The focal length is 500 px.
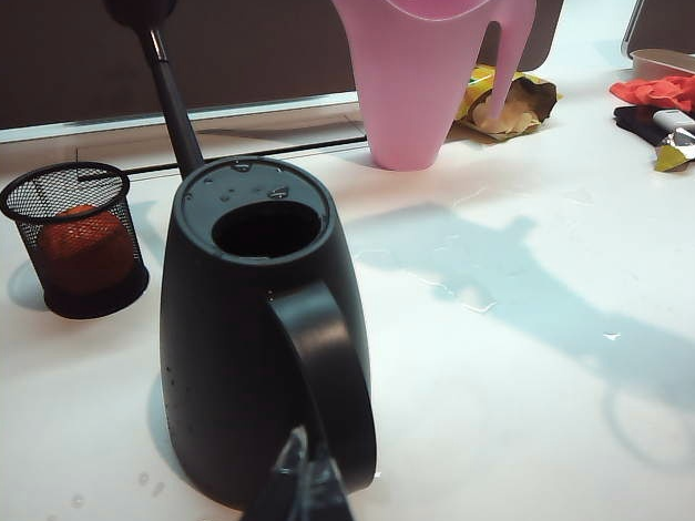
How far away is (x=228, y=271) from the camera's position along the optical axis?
22.4cm

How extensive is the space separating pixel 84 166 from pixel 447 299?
1.077ft

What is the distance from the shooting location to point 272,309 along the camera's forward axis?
0.223 m

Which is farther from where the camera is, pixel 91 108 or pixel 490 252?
pixel 91 108

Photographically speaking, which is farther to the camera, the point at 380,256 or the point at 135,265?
the point at 380,256

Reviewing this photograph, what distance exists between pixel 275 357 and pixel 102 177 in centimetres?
27.9

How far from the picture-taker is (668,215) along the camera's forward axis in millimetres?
578

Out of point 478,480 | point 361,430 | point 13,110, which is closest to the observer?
point 361,430

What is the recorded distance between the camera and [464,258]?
0.500 meters

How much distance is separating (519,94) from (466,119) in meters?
0.100

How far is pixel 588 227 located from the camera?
0.552 metres

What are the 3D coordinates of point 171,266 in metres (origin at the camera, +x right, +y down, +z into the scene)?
(-0.085, 0.003, 0.245)

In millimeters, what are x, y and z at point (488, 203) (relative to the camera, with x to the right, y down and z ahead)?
(164, -67, 586)

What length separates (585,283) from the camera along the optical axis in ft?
1.562

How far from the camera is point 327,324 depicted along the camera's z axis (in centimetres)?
21.9

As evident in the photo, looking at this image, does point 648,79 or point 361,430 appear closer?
point 361,430

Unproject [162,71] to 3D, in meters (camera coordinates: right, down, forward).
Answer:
(-0.136, -0.139, 0.376)

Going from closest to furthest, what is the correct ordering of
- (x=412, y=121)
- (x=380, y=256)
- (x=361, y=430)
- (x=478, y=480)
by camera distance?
(x=361, y=430) < (x=478, y=480) < (x=380, y=256) < (x=412, y=121)

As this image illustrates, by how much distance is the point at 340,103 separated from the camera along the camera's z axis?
2.643 ft

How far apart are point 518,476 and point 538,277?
0.696 ft

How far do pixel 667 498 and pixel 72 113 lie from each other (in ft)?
2.418

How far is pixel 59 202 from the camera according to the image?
1.406 feet
